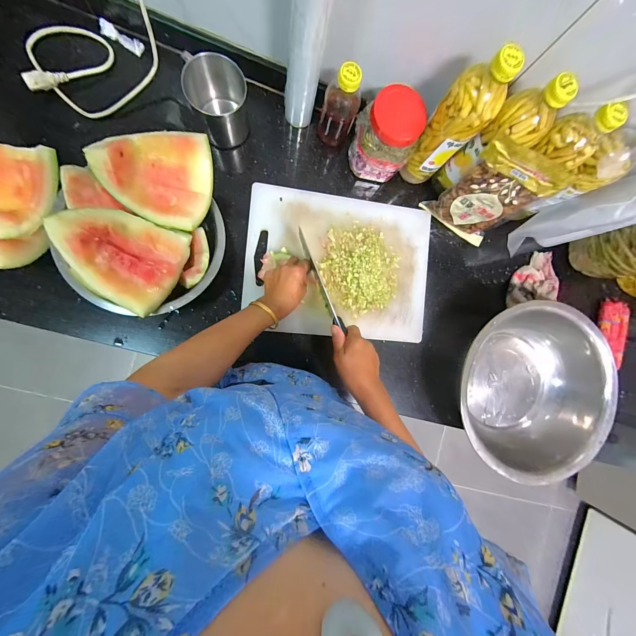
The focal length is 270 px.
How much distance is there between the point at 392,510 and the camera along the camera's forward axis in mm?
161

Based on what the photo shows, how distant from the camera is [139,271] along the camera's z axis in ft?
1.449

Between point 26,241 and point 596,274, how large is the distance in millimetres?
1182

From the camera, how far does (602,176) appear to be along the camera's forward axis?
18.50 inches

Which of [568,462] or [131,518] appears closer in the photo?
[131,518]

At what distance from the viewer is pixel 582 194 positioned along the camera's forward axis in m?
0.521

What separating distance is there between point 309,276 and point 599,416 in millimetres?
706

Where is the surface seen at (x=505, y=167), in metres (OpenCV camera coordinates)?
(0.328, -0.263, 0.479)

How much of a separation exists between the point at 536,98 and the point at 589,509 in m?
2.440

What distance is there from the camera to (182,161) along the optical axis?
43.6cm

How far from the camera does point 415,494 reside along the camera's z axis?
0.175 metres

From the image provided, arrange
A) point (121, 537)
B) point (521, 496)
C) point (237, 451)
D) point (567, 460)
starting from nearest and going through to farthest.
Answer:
point (121, 537)
point (237, 451)
point (567, 460)
point (521, 496)

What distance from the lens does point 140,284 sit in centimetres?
44.1

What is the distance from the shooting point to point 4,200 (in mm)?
449

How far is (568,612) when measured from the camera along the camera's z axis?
166.0 cm

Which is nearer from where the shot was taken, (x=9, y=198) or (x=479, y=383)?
(x=9, y=198)

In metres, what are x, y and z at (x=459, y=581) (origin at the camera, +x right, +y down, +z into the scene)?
(0.075, 0.140, 0.146)

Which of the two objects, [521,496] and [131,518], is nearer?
[131,518]

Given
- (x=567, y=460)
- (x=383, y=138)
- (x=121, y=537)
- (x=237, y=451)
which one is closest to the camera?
(x=121, y=537)

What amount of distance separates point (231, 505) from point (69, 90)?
759 millimetres

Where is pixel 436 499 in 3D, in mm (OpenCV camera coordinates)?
(77, 118, 178)

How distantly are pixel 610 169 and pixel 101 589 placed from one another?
763 mm

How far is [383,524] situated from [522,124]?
572mm
